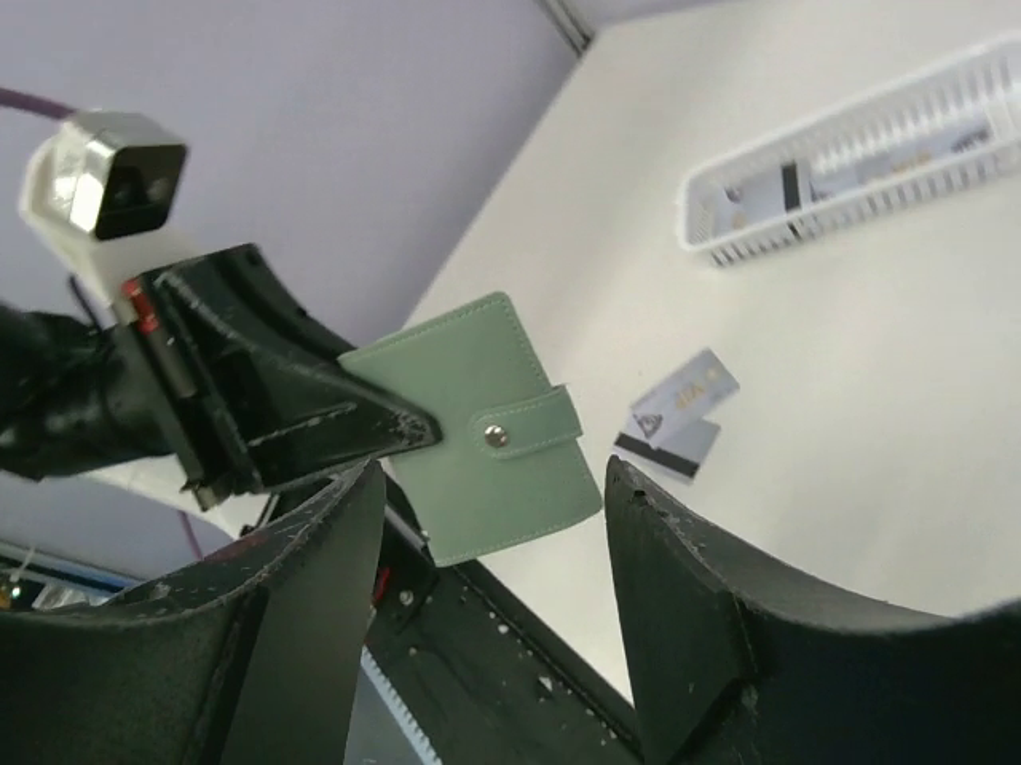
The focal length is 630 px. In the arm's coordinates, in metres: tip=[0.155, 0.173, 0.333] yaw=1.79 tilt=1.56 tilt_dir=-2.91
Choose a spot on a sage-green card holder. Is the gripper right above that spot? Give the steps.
Sage-green card holder: at (504, 482)
Spot straight below the gripper: (850, 711)
Error right in the image ≈ -0.056 m
Error up in the image ≈ 0.053 m
Image right, in the arm's axes = (cos(yaw), sin(yaw)) = (cos(1.79), sin(1.79)) = (-0.217, 0.976)
Image up, in the arm's axes = (-sin(yaw), cos(yaw)) = (-0.976, -0.217)
Move = error right × image right + error up × image up = -0.056 × (-0.217, 0.976) + 0.053 × (-0.976, -0.217) = (-0.040, -0.066) m
Goal = tip + move = (0.155, 0.173) + (-0.040, -0.066) = (0.115, 0.107) m
Length of the move = √((-0.040)² + (-0.066)²) = 0.077 m
Lined up (within 0.02 m)? 0.077 ≥ 0.02, so no
